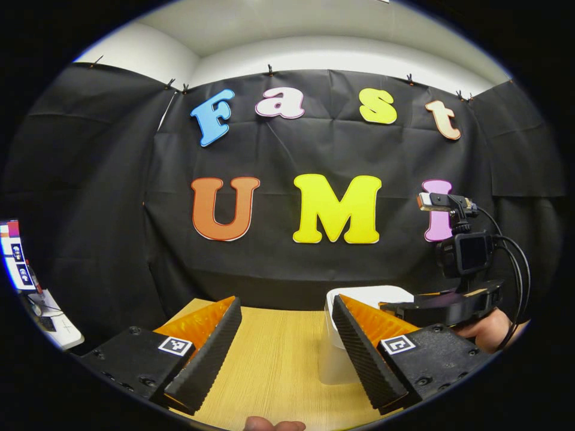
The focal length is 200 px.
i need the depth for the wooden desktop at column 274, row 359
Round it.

Approximately 38 cm

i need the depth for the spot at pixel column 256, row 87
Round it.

Approximately 70 cm

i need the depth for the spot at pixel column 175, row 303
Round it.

Approximately 66 cm

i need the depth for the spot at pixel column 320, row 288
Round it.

Approximately 66 cm

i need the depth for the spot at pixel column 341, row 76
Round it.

Approximately 67 cm

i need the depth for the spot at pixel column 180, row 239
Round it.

Approximately 66 cm

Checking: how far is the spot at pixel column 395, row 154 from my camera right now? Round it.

Approximately 66 cm

